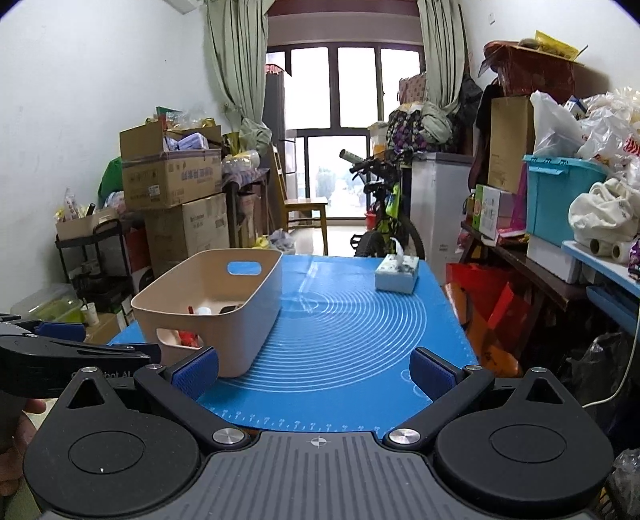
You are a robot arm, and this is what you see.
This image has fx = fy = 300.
The camera is separated from point column 418, row 168 by 191.2 cm.
The direct distance between the basket near column 224, row 320 and point column 493, row 501 works out to 36.9 cm.
In camera coordinates, the basket near column 224, row 320 has a depth of 37.1 cm.
From the lens, point column 548, row 121 is about 60.8 cm away.
Between point column 433, row 425 and point column 372, row 43, the nearer to the camera turns out to be point column 433, row 425.
The vector from point column 433, row 425 to point column 548, row 121 has a length of 100.6 cm.
From the camera's viewpoint, the closer of point column 493, row 501 and point column 501, row 273 is point column 493, row 501.
